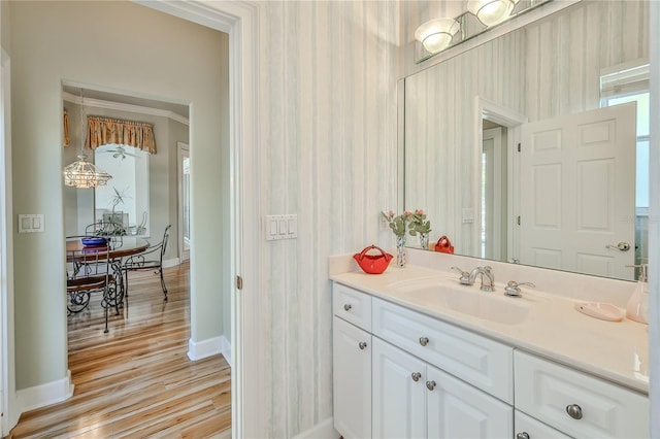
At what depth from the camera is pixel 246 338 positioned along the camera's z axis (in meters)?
1.40

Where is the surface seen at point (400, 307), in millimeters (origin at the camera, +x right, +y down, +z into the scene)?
(286, 357, 1271)

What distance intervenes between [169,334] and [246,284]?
7.03ft

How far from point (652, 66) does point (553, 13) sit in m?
1.43

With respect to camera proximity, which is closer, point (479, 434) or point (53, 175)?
point (479, 434)

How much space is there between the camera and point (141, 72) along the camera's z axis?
236 centimetres

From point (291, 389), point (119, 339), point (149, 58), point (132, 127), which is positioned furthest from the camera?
point (132, 127)

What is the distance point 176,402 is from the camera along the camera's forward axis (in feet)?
6.59

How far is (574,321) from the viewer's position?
105cm

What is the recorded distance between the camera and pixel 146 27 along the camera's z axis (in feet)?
7.77

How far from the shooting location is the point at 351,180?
174 centimetres

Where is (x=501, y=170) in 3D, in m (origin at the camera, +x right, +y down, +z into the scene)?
(0.87, -0.25, 1.59)

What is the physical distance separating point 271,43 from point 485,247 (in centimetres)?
145

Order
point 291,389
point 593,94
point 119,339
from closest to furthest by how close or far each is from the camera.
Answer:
point 593,94
point 291,389
point 119,339

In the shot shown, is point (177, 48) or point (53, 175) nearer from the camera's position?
point (53, 175)

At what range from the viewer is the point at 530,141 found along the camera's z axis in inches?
57.2

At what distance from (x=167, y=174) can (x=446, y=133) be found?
18.1ft

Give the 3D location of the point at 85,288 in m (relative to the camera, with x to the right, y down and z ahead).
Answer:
(-2.28, 0.64, 2.92)

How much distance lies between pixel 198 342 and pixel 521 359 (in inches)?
94.5

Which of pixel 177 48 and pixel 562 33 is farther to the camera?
pixel 177 48

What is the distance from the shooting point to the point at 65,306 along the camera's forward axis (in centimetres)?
202

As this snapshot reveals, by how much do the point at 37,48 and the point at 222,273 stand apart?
6.27 feet

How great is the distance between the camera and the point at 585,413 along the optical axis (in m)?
0.79
